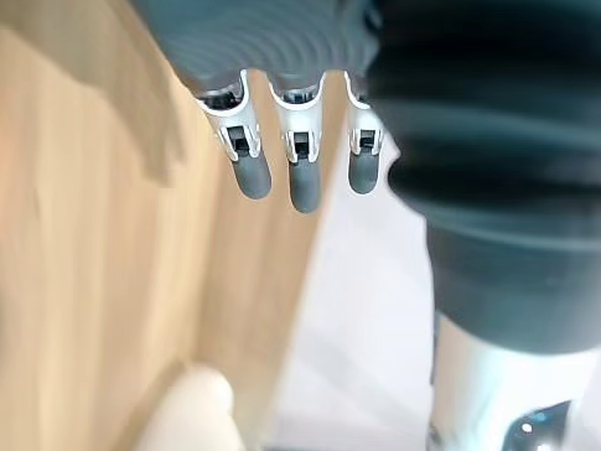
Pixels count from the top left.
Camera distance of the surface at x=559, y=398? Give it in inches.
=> 2.5 in
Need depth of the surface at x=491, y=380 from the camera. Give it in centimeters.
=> 6.4 cm
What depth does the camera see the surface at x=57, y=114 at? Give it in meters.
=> 0.092 m
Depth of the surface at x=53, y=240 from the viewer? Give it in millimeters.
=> 92 mm
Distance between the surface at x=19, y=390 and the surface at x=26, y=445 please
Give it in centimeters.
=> 1.7 cm
